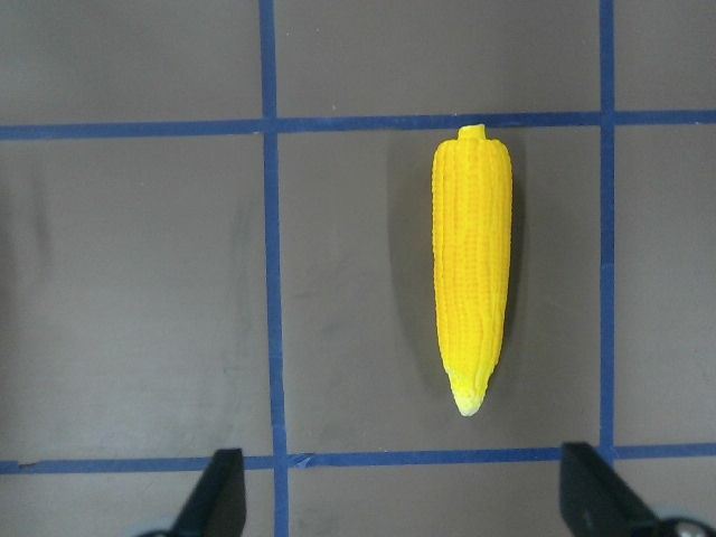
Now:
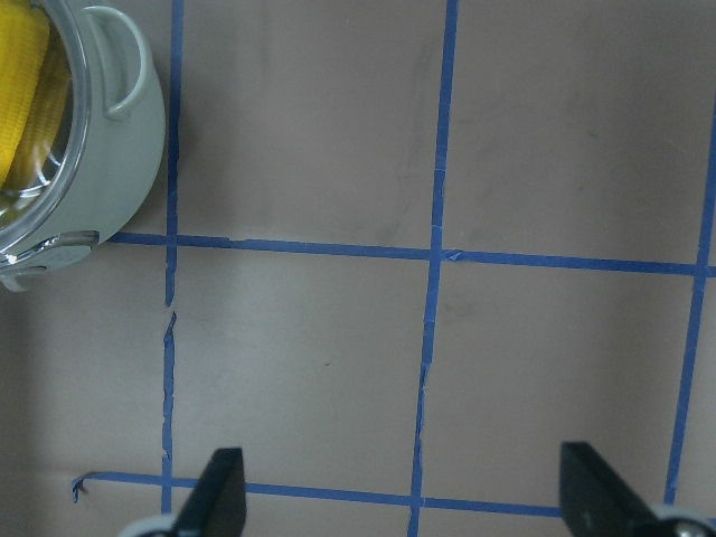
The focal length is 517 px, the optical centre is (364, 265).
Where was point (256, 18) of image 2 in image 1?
[27, 189]
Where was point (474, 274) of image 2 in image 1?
[332, 481]
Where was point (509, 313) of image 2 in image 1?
[380, 525]
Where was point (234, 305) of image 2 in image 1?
out of view
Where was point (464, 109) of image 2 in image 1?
[298, 281]
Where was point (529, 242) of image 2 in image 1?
[395, 436]
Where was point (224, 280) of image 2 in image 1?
[17, 513]
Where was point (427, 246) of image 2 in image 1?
[270, 452]
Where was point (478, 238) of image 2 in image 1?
[331, 437]
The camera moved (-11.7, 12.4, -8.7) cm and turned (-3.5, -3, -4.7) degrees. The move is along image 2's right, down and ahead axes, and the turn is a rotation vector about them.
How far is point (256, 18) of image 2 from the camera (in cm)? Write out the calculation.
In image 1: (27, 189)
Lens distortion: small
Without the rotation = (27, 189) rotated by (3.5, 3, 4.7) degrees = (69, 133)
Shift in x = 69 − 256 = -187 px
Pixels from centre = 69 − 364 = -295 px
Depth = (focal length × move right − pixels from centre × move ahead) ÷ shift = (517 × (-11.7) − (-295) × (-8.7)) ÷ (-187) = (-6048.9 − 2566.5) ÷ (-187) = -8615.4 ÷ (-187) = 46.1 cm
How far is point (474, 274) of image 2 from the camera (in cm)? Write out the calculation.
In image 1: (332, 481)
Lens distortion: small
Without the rotation = (332, 481) rotated by (3.5, 3, 4.7) degrees = (344, 442)
Shift in y = 442 − 274 = 168 px
Pixels from centre = 442 − 265 = 177 px
Depth = (focal length × move down − pixels from centre × move ahead) ÷ shift = (517 × 12.4 − 177 × (-8.7)) ÷ 168 = (6410.8 − (-1539.9)) ÷ 168 = 7950.7 ÷ 168 = 47.3 cm
